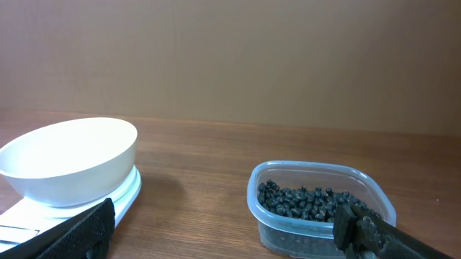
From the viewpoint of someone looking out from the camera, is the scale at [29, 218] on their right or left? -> left
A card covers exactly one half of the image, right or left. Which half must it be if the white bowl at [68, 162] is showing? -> right
